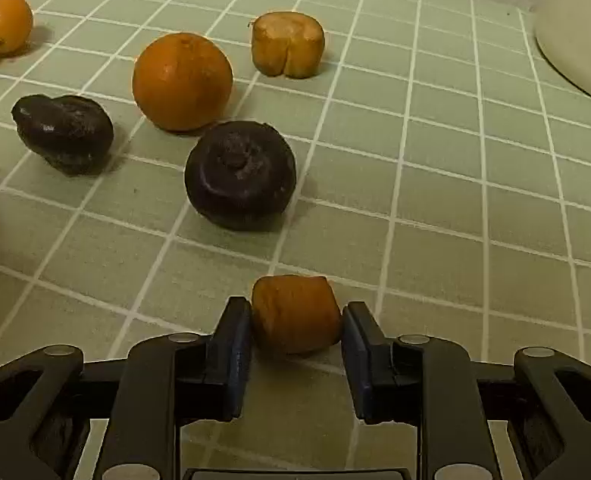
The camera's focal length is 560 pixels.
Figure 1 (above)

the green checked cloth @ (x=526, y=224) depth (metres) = 0.226
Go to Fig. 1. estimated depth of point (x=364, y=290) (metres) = 0.196
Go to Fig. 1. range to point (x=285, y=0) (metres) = 0.335
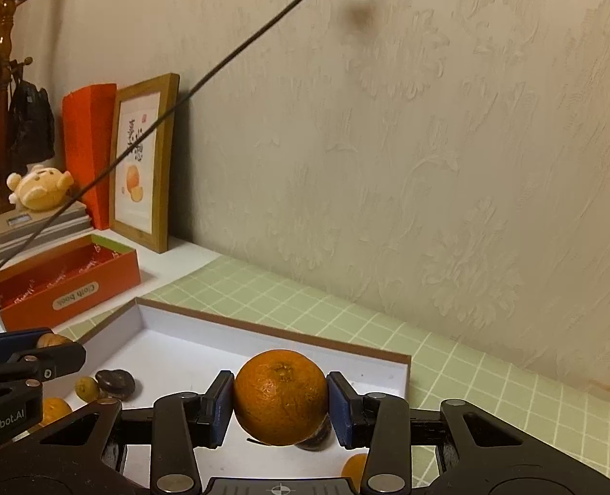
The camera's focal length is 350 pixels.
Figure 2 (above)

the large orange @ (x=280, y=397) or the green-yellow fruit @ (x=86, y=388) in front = large orange
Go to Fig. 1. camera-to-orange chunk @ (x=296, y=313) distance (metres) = 0.148
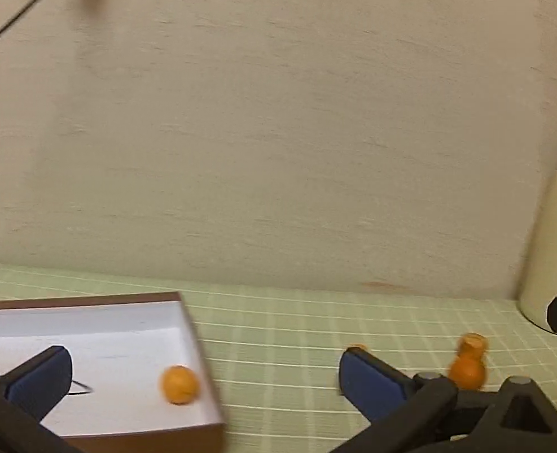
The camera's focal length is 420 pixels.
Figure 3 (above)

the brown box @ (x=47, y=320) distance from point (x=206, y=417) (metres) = 0.216
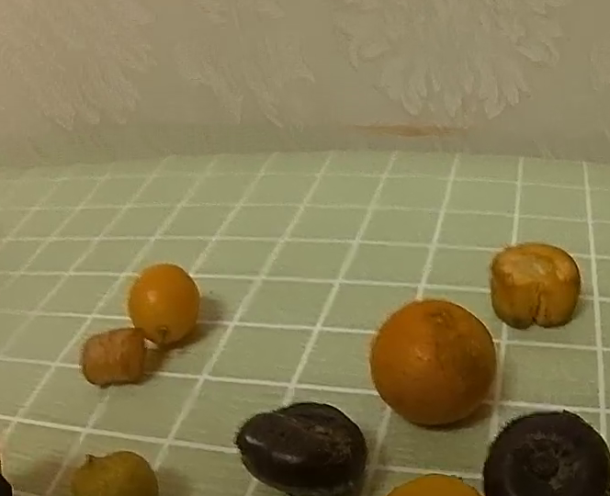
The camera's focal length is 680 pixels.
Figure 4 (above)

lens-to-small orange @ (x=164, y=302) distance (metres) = 0.280
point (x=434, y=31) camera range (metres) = 0.408
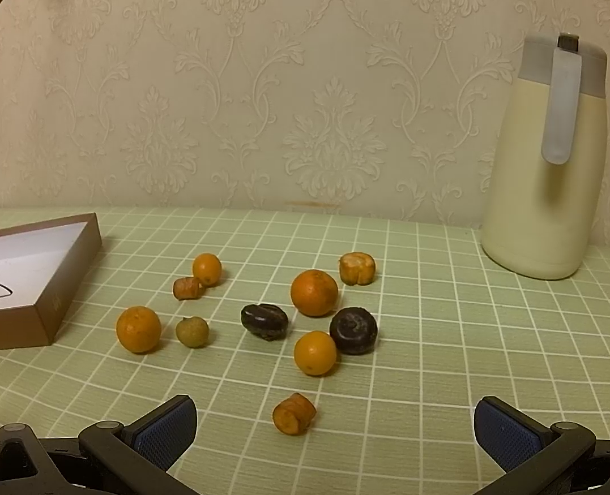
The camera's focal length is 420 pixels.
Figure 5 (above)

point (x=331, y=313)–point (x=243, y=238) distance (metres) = 0.187
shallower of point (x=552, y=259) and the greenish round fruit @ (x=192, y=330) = greenish round fruit @ (x=192, y=330)
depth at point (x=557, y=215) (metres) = 0.390
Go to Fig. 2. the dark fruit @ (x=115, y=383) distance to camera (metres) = 0.296
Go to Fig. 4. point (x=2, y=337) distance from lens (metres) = 0.321
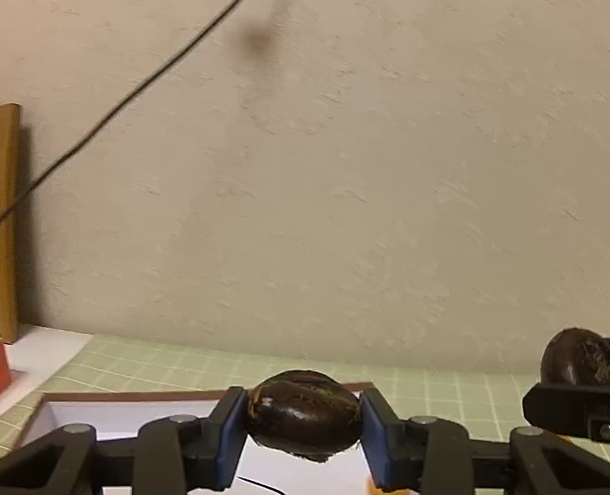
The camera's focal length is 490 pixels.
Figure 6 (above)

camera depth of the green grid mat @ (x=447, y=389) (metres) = 0.536
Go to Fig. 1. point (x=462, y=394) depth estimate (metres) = 0.081
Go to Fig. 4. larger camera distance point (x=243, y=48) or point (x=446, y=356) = point (x=243, y=48)
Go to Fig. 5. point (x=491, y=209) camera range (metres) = 0.463
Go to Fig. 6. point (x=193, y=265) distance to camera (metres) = 0.633
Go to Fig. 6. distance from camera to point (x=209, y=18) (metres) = 0.557
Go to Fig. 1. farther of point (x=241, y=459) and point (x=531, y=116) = point (x=531, y=116)
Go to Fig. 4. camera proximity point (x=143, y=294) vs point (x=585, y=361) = point (x=585, y=361)
